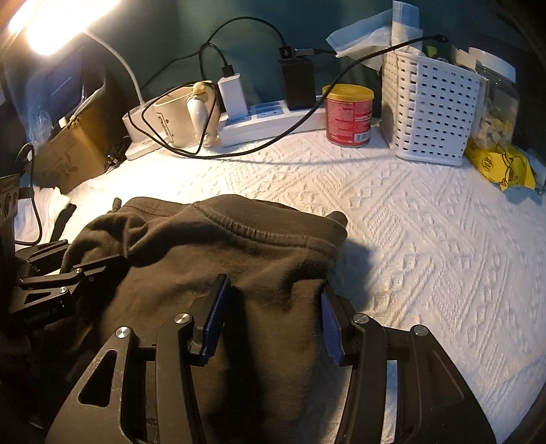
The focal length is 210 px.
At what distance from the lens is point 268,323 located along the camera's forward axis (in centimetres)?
9.9

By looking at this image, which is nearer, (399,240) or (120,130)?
(399,240)

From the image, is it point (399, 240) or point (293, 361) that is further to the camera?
point (399, 240)

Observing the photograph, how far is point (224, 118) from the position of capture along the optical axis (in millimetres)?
254

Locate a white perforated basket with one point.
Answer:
(430, 106)

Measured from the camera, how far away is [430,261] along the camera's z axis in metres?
0.113

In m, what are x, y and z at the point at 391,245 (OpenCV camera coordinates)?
(0.084, 0.015, 0.129)

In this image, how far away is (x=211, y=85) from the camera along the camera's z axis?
22.1 cm

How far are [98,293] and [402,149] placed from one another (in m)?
0.316

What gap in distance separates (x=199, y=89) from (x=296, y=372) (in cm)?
27.5

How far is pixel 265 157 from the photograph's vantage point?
0.731 ft

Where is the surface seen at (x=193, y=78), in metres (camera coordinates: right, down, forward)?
(-0.130, -0.243, 0.275)

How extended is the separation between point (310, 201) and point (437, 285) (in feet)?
0.389

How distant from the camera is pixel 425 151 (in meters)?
0.166

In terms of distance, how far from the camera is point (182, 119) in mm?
246

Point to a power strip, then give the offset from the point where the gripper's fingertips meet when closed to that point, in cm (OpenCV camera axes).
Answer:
[273,123], offset (0.3, -15.8, 10.7)

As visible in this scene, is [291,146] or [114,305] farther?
[291,146]

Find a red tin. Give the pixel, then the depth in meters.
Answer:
[348,116], 0.185 meters

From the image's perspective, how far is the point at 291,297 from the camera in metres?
0.104

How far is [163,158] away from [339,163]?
9.56 inches
